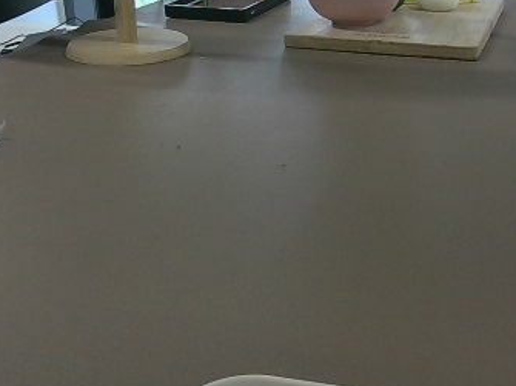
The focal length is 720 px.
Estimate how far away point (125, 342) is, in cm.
33.8
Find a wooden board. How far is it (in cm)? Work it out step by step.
Position in the image: (456, 34)
Edge pixels: (298, 28), (492, 28)
Apparent size = 492 - 298 = 194 px
True size ≈ 24.3 cm
Depth = focal length × true size / apparent size = 720 × 24.3 / 194 = 90.2 cm
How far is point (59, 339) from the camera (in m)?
0.341
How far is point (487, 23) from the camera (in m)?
0.926
